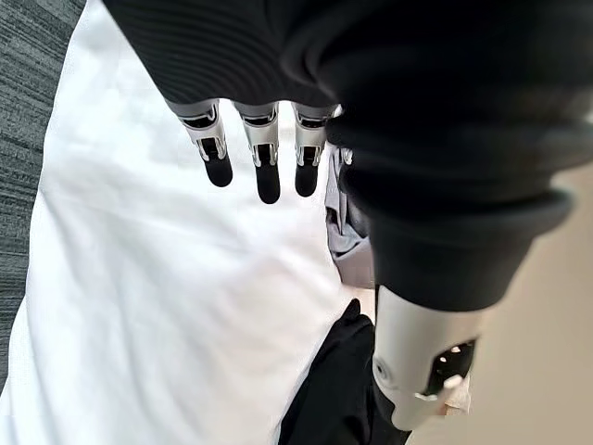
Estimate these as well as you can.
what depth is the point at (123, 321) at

10.5 inches

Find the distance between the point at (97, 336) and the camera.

10.5 inches

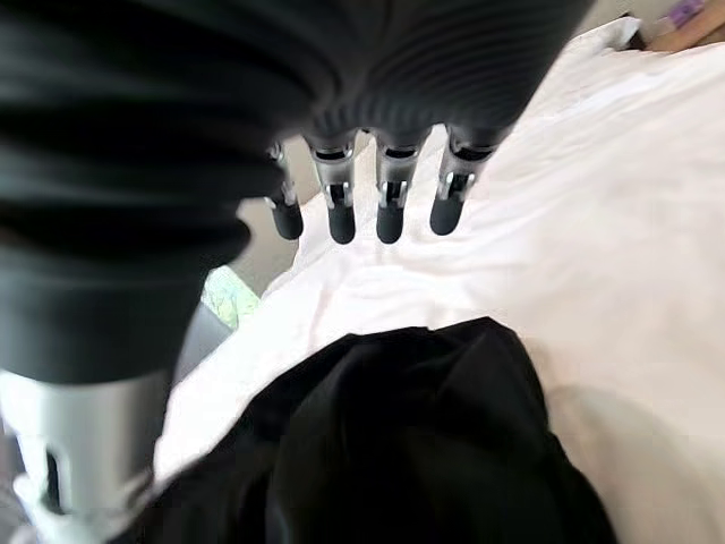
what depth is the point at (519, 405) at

5.2 inches

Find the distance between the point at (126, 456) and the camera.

3.8 inches

